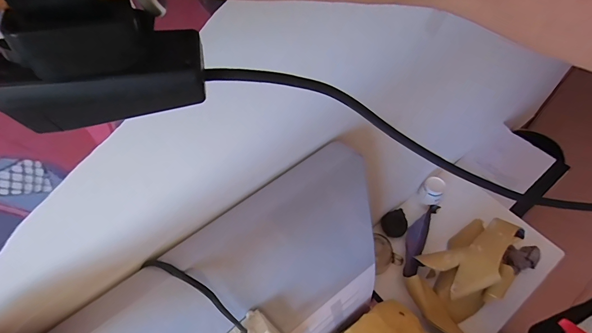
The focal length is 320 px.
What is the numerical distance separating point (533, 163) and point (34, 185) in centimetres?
117.4

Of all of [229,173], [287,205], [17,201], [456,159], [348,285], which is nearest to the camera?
[17,201]

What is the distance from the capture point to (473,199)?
910 mm

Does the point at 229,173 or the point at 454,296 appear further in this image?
the point at 454,296

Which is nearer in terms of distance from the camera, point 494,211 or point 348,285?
point 348,285

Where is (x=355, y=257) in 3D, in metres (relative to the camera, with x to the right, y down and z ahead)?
(0.100, 0.154, 0.544)

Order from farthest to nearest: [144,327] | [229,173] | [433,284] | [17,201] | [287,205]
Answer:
1. [433,284]
2. [144,327]
3. [287,205]
4. [229,173]
5. [17,201]

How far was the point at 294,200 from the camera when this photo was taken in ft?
1.458

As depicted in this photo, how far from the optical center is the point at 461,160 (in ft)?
3.423

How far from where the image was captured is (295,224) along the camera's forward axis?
1.515 feet

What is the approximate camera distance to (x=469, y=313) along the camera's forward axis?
2.499ft

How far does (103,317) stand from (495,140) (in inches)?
44.14

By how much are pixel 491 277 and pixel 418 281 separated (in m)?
0.160

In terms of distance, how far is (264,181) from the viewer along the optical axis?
38.9 cm

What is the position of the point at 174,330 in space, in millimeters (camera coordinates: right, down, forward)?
(-288, 389, 765)

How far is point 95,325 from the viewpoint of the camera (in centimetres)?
71.9

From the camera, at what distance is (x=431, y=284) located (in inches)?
32.98

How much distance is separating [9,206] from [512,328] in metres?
1.343

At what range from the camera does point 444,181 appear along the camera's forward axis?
0.893m

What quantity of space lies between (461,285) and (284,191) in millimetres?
587

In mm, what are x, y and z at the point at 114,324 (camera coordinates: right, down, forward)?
(-416, 362, 736)

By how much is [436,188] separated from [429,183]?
0.024 m

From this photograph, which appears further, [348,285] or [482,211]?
[482,211]
